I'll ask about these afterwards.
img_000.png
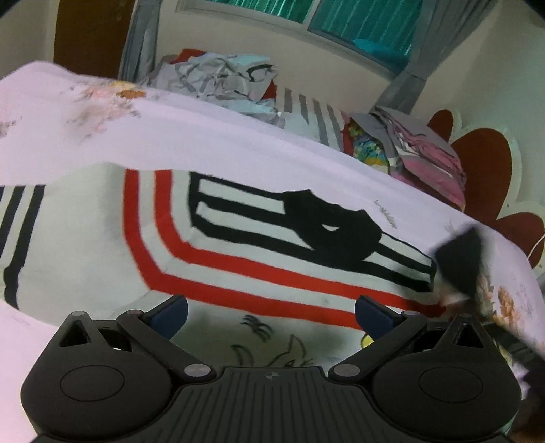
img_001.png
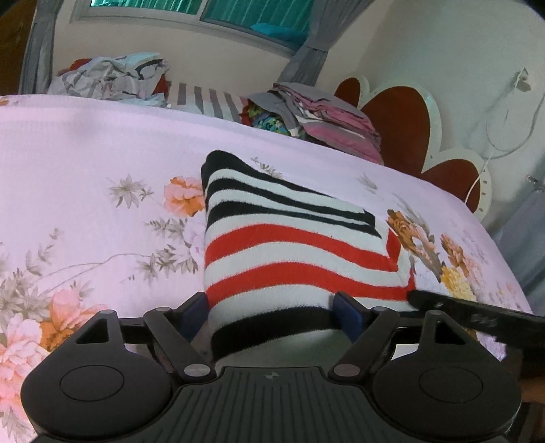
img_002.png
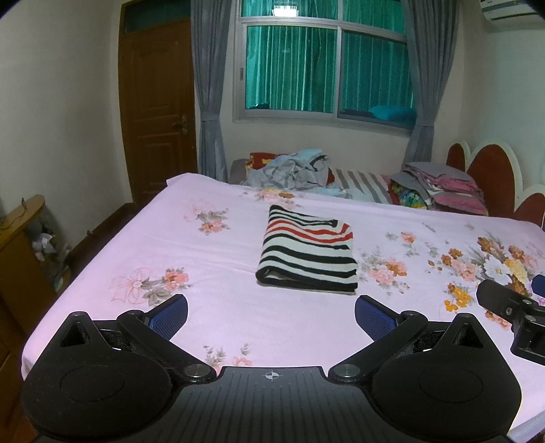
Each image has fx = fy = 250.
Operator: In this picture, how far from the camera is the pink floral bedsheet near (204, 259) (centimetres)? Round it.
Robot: 59 cm
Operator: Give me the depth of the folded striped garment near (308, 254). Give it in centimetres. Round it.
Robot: 56 cm
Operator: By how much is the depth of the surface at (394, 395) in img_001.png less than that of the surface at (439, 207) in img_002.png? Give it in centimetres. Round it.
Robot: 120 cm
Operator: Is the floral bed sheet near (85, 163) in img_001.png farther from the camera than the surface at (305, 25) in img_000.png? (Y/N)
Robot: N
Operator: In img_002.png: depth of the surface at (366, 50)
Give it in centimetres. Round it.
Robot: 171 cm
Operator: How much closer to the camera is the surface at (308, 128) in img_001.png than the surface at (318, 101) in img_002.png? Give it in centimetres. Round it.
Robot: 113 cm
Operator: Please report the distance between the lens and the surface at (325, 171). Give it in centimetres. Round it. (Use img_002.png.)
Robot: 179 cm
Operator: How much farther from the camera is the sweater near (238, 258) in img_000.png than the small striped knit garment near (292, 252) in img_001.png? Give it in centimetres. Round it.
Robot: 9 cm
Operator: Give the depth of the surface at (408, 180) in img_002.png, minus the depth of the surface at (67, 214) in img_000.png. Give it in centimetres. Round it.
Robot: 135 cm
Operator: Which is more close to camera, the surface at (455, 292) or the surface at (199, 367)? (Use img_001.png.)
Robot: the surface at (199, 367)
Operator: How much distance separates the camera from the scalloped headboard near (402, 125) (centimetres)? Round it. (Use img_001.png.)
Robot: 117 cm
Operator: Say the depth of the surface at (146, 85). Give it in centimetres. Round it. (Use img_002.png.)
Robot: 189 cm
